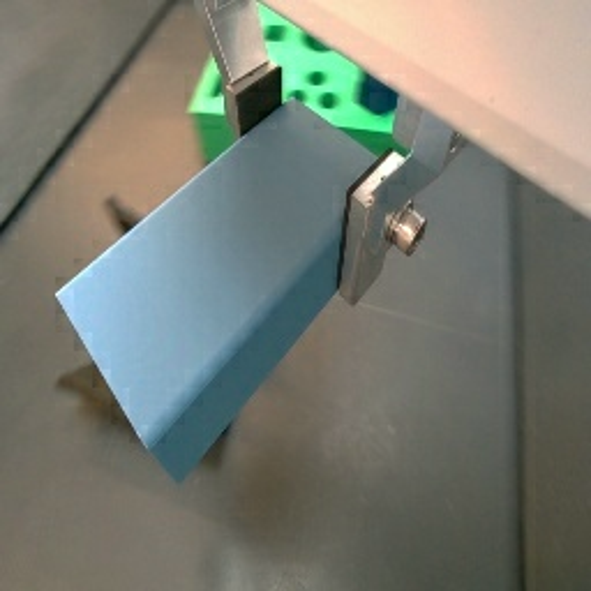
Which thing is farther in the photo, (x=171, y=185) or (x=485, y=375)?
(x=171, y=185)

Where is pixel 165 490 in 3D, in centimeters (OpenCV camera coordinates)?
(-8.9, 10.5, 25.6)

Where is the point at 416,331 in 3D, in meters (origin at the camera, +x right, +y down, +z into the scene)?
(0.106, 0.022, 0.300)

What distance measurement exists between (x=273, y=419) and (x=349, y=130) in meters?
0.210

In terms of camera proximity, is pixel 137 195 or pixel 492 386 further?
pixel 137 195

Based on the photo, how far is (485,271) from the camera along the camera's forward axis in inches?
12.62

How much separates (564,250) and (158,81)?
47.5 cm

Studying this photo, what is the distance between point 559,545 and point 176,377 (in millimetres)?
240

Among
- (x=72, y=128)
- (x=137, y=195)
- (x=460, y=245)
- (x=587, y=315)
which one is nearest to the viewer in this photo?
(x=587, y=315)

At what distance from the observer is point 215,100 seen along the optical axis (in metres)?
0.367

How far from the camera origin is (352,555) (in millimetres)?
233

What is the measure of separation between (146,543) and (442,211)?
33.0 centimetres

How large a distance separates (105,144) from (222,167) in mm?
368

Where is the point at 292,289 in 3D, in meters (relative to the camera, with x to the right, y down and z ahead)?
(0.001, -0.001, 0.111)

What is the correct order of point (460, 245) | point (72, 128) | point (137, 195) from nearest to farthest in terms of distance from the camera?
point (460, 245)
point (137, 195)
point (72, 128)

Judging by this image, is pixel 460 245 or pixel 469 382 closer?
pixel 469 382

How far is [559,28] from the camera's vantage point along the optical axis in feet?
0.174

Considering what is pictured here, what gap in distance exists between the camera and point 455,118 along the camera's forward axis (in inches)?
2.66

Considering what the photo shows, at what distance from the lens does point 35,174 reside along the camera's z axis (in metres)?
0.395

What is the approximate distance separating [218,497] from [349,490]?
0.092 meters

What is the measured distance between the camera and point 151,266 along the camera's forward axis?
0.111 meters

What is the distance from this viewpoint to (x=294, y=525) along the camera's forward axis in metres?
0.243

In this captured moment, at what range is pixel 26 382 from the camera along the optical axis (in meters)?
0.298
